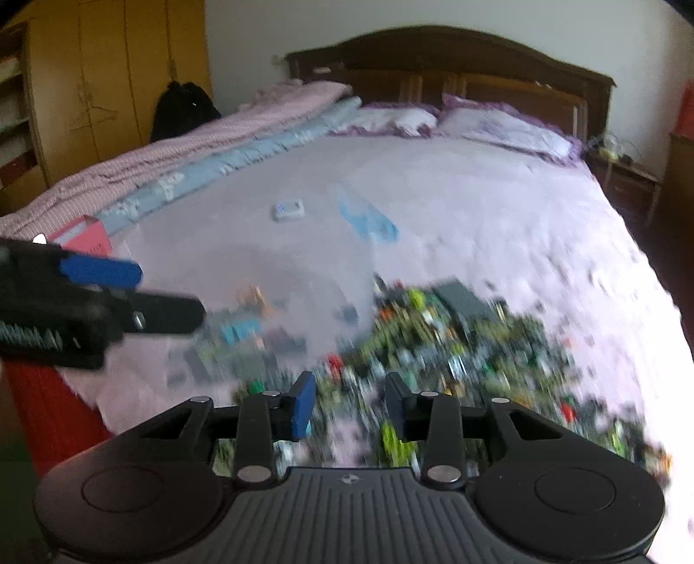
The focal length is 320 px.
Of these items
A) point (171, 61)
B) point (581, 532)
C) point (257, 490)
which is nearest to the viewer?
point (581, 532)

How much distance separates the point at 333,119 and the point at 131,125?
162.9 centimetres

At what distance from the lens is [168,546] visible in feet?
0.107

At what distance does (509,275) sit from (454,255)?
96mm

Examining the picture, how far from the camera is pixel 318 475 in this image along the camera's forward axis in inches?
2.22

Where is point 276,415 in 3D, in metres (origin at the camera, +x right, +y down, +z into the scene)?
(-0.022, 0.033, 0.089)

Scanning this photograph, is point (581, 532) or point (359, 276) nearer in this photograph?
point (581, 532)

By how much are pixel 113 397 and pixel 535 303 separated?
0.562 m

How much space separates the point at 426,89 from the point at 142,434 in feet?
6.598

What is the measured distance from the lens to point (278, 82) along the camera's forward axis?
199.2cm

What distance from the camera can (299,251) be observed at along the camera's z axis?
529 mm

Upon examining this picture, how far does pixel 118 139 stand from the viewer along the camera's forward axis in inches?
66.76

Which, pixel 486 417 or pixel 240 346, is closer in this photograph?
pixel 486 417

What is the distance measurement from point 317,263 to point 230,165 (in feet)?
2.614

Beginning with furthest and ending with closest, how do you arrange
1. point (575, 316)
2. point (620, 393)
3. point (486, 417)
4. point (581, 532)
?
point (575, 316) > point (620, 393) > point (486, 417) > point (581, 532)

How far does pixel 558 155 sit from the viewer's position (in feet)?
3.676

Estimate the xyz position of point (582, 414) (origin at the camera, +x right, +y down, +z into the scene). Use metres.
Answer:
(0.240, 0.116, 0.255)

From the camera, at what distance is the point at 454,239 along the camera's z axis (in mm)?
555

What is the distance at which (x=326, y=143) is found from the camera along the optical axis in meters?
1.290

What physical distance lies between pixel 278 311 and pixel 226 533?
1.231ft

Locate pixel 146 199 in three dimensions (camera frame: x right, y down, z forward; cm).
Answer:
(-60.6, -30.7, 78.5)

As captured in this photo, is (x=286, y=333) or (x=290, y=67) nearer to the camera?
(x=286, y=333)

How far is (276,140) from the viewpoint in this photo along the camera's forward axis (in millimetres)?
1245
